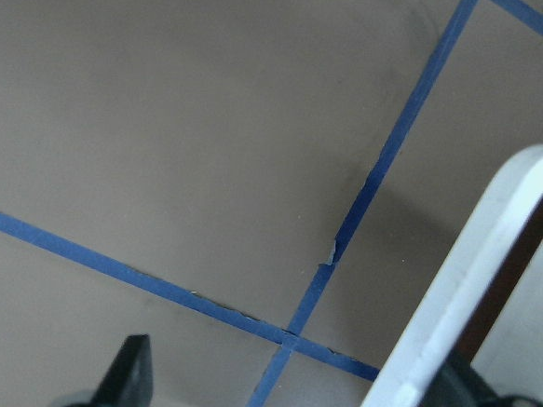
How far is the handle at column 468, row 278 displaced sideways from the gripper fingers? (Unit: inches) Right by 1.9 in.
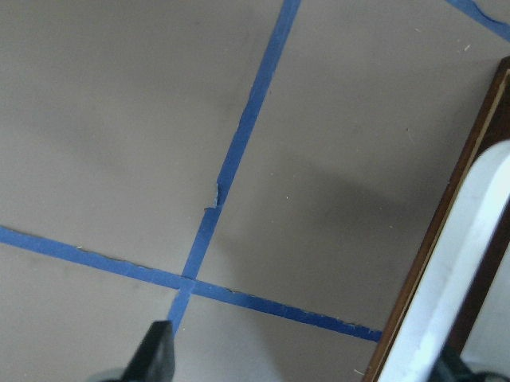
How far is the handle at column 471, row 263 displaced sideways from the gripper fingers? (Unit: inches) Right by 2.7 in.
